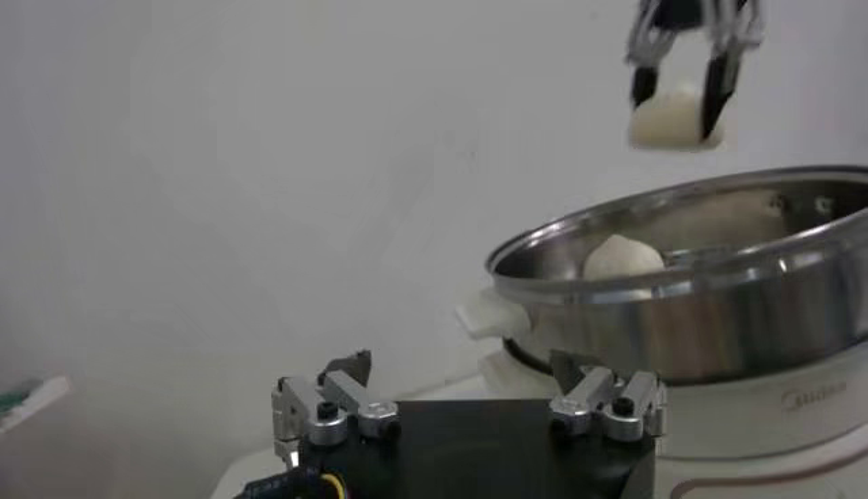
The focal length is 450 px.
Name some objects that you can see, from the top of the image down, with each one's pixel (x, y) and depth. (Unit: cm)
1. stainless steel steamer pot: [766, 273], 23.6 cm
2. white electric cooker base: [826, 400], 25.3 cm

